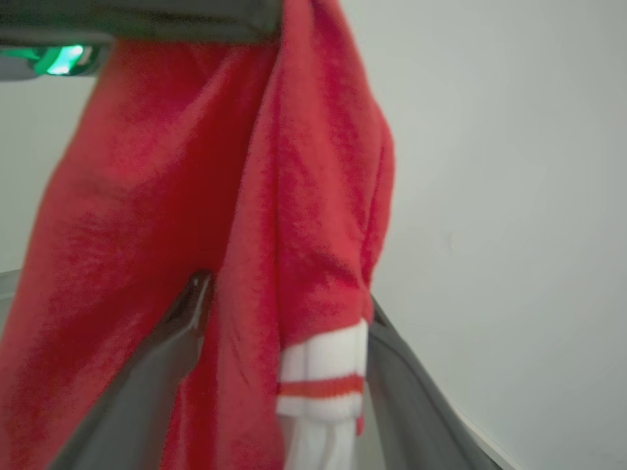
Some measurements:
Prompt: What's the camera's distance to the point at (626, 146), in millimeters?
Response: Approx. 418 millimeters

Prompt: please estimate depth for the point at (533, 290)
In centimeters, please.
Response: Approx. 49.0 centimeters

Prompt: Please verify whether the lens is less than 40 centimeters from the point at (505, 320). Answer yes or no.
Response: No

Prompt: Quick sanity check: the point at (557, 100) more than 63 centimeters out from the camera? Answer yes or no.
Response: No

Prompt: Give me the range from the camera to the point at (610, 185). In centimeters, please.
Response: Approx. 43.3 centimeters

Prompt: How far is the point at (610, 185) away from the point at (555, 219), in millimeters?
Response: Approx. 72 millimeters

